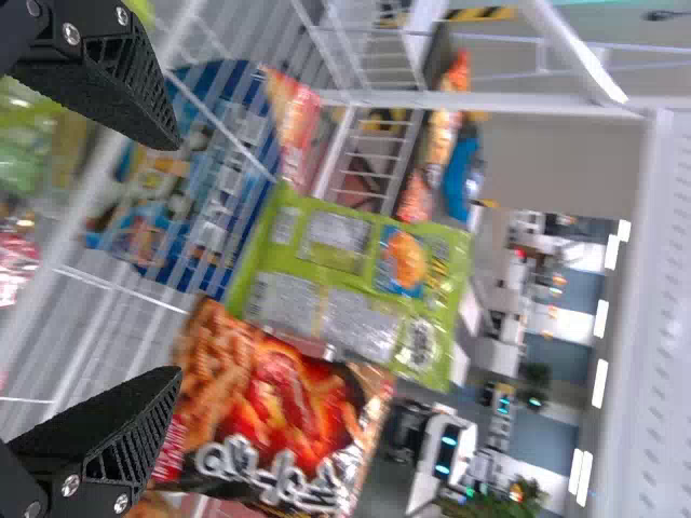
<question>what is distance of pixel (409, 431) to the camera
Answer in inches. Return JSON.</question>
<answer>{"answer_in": 167.5}</answer>
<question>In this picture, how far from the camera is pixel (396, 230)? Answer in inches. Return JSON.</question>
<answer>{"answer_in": 16.6}</answer>
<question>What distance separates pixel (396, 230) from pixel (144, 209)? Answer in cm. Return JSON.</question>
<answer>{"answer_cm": 27.1}</answer>
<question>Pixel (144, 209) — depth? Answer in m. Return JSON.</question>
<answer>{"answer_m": 0.456}</answer>
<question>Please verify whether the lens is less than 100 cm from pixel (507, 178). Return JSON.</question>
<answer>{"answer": false}</answer>
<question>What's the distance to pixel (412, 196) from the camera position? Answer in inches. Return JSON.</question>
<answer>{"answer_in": 50.0}</answer>
